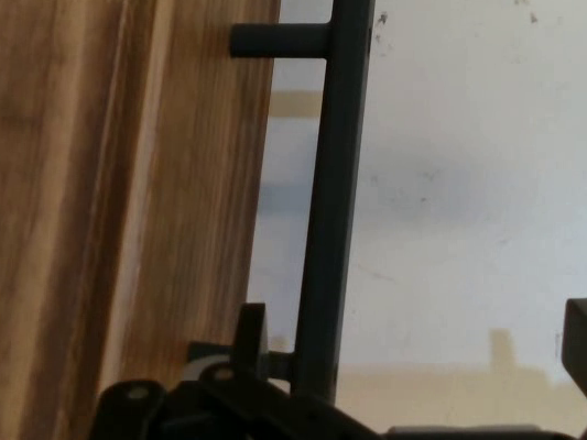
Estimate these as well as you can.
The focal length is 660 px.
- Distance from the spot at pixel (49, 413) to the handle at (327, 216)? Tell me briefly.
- I'd say 11.0 centimetres.
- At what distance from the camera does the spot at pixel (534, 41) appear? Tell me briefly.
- Approximately 30.2 centimetres.
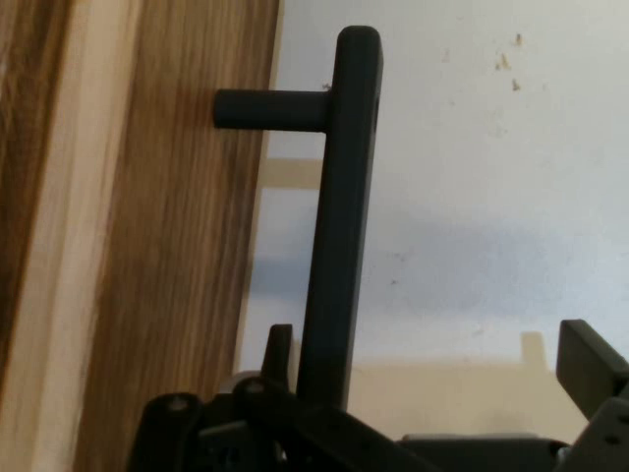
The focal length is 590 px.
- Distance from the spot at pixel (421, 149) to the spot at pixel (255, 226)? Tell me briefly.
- I'd say 8.0 centimetres.
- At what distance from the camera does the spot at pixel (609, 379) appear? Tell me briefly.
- Approximately 13.7 centimetres.
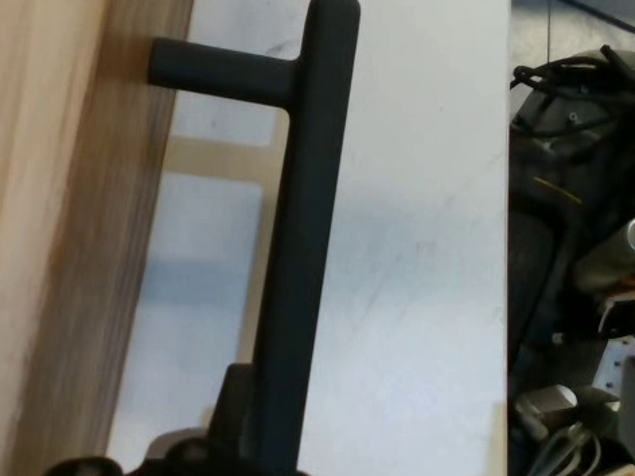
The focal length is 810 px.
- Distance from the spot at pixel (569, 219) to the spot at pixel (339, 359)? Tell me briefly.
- I'd say 51.5 centimetres.
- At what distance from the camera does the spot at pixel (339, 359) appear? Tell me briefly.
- Approximately 26.9 centimetres.
